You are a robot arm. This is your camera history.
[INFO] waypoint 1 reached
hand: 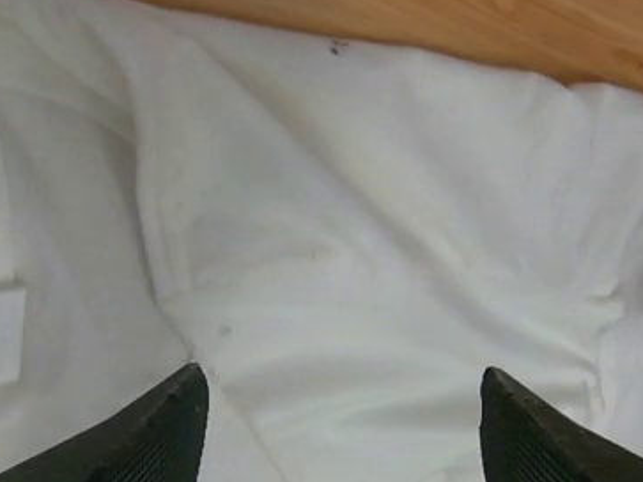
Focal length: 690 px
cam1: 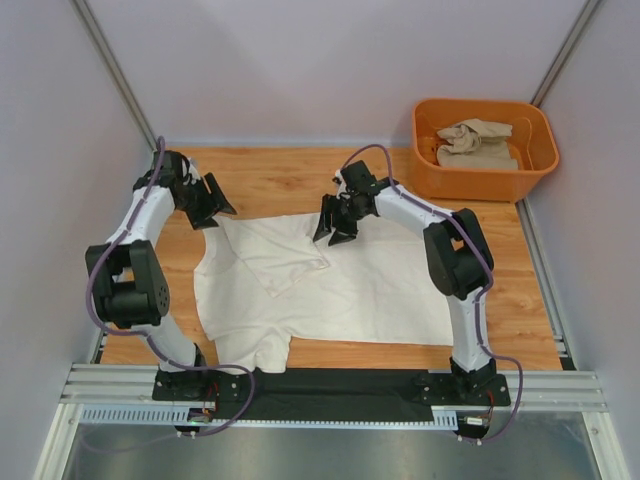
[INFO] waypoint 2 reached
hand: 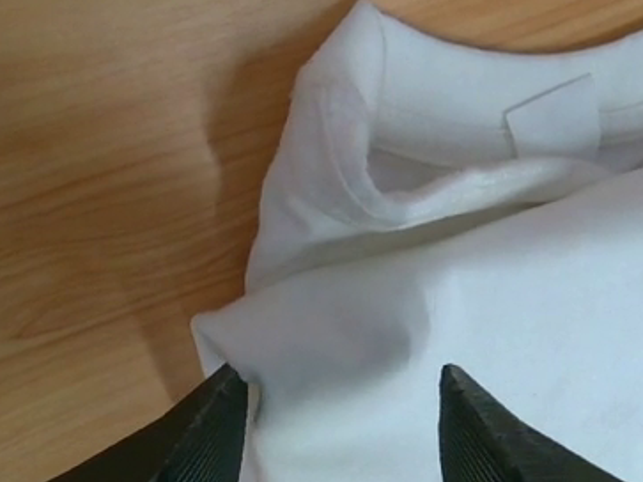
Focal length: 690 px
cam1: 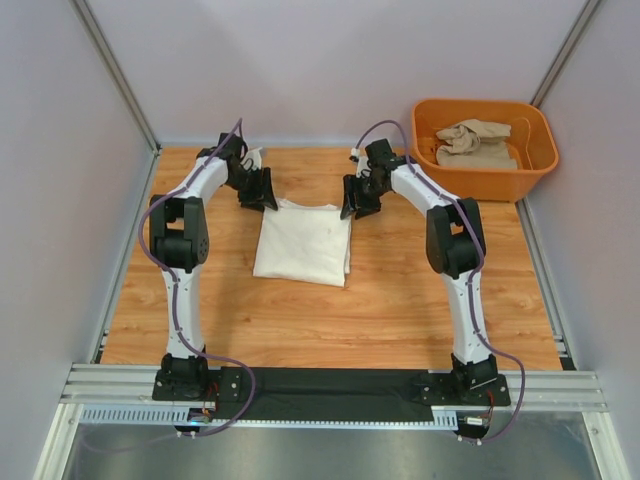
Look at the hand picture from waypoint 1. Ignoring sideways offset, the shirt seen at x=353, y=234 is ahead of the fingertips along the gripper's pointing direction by 4.2 inches.
